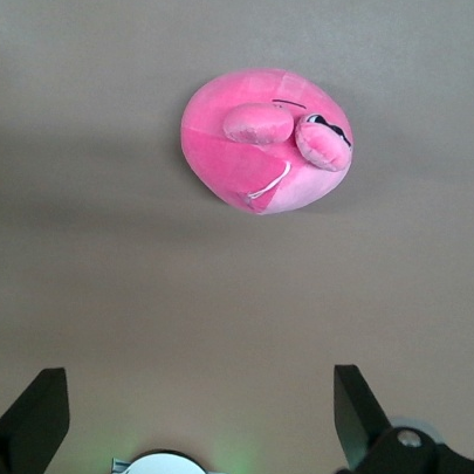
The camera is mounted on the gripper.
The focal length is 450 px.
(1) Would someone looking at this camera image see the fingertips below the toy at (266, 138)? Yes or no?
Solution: Yes
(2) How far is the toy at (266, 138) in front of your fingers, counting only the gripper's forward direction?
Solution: 0.230 meters
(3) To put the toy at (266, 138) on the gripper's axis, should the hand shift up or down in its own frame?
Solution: Up
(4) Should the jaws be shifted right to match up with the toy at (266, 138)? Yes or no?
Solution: Yes
